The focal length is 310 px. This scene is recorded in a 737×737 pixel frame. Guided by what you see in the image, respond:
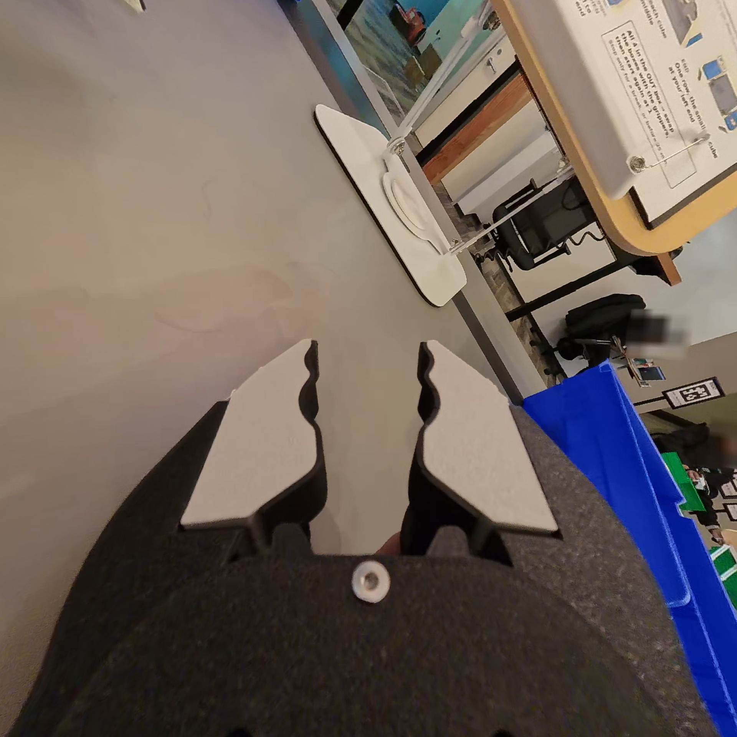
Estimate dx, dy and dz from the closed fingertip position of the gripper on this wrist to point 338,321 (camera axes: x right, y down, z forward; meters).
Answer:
(-0.020, -0.020, 0.059)

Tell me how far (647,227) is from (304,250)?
27.2cm

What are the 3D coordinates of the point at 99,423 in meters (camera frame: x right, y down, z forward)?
(-0.086, 0.018, 0.098)

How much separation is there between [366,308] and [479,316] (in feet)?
0.790

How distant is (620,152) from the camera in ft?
0.723

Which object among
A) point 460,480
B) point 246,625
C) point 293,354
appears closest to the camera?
point 246,625

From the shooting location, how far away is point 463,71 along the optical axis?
3.113 m

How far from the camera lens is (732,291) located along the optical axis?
323.0cm

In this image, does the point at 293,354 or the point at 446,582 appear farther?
the point at 293,354

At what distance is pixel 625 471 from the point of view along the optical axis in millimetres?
216

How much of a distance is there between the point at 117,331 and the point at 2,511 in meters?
0.060

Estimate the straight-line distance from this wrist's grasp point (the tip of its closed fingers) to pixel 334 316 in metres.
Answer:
0.066

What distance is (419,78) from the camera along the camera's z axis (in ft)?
15.217

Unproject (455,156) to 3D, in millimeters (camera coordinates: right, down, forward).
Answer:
(638, -1557, 2270)

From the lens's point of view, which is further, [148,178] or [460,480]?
[148,178]

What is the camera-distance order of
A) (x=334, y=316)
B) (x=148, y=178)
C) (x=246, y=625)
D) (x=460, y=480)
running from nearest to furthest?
(x=246, y=625), (x=460, y=480), (x=148, y=178), (x=334, y=316)

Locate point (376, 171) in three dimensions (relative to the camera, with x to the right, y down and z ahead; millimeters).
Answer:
(9, -213, 335)

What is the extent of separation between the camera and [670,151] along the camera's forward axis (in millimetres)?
245

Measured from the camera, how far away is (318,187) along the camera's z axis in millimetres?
248

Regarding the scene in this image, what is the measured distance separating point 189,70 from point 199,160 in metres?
0.074

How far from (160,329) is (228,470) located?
0.081 metres

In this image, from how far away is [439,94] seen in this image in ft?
10.724

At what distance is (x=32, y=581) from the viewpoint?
0.078 metres

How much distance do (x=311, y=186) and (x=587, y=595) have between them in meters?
0.272

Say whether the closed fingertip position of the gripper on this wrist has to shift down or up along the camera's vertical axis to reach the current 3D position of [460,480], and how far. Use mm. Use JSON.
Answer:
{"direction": "down", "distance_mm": 36}

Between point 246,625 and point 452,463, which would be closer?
point 246,625

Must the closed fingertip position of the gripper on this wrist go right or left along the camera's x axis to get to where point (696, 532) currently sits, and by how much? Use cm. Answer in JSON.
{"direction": "right", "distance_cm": 36.2}
